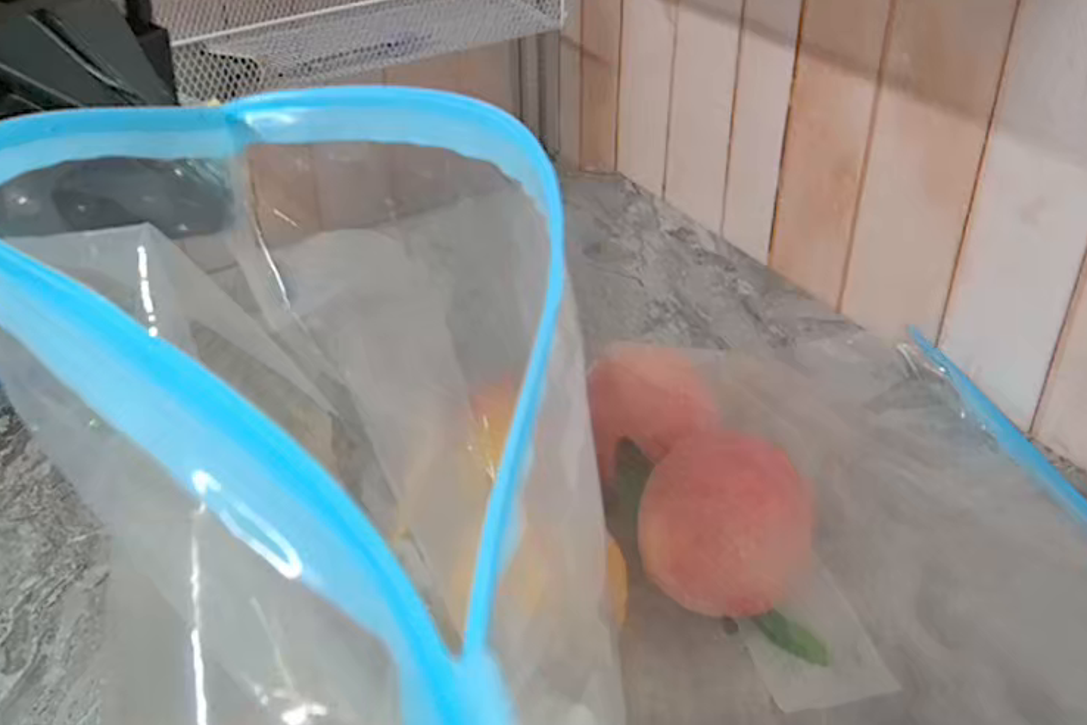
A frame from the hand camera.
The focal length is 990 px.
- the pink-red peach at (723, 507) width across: 74 mm.
